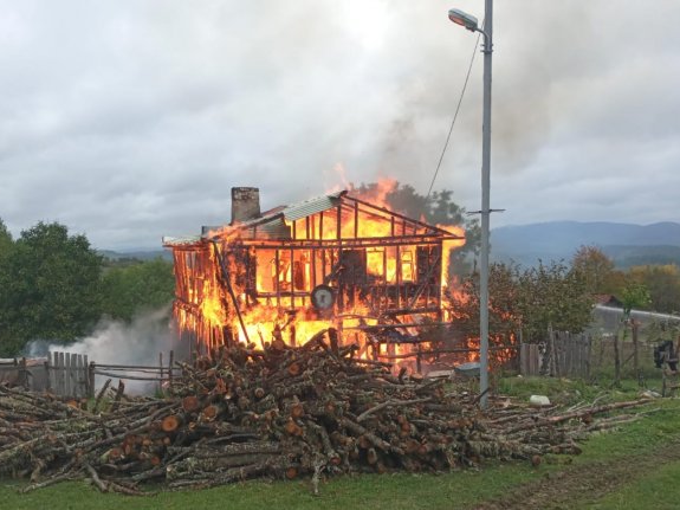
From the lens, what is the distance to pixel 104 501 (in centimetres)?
979

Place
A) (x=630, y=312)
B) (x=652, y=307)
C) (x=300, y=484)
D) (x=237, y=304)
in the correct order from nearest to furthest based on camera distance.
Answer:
(x=300, y=484) → (x=237, y=304) → (x=630, y=312) → (x=652, y=307)

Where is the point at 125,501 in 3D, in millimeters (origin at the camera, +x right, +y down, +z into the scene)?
(-3215, 3695, 9762)

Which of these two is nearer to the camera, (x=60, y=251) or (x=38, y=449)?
(x=38, y=449)

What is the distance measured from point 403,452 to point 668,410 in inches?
314

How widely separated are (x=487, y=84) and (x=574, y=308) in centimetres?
1409

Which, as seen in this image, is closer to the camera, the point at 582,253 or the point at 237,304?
the point at 237,304

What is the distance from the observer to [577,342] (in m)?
20.5

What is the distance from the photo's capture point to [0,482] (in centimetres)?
1115

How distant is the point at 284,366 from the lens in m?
11.4

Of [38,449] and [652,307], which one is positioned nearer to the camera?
[38,449]

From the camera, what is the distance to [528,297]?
23.6 m

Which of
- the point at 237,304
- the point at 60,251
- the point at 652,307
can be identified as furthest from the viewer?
the point at 652,307

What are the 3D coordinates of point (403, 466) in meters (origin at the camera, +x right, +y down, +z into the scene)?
(1.05, 3.48, 10.82)

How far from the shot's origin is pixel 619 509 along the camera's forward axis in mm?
9104

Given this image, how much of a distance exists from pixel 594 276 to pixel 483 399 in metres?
51.2

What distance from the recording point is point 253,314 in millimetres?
25233

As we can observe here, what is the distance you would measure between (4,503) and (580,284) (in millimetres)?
20944

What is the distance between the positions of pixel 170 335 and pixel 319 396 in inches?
1142

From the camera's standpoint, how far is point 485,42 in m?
12.4

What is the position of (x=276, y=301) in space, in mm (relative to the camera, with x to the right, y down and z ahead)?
(-2489, 1796, 25459)

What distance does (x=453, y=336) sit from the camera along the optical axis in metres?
25.3

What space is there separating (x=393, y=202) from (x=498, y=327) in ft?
94.7
